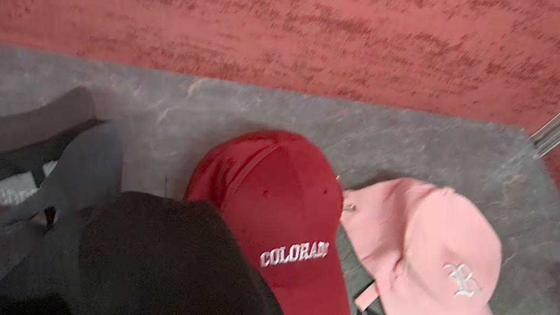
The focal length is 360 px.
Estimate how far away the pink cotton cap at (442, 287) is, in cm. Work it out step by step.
Physical span: about 18.0 cm
Endpoints: (357, 303), (498, 277)
Span in the image = sqrt((498 - 357)^2 + (303 - 277)^2) = 143 px
Depth = focal length * physical span / span in the image = 360 * 18.0 / 143 = 45.3 cm
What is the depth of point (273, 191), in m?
0.36
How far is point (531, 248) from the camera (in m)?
0.59
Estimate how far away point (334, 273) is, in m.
0.43
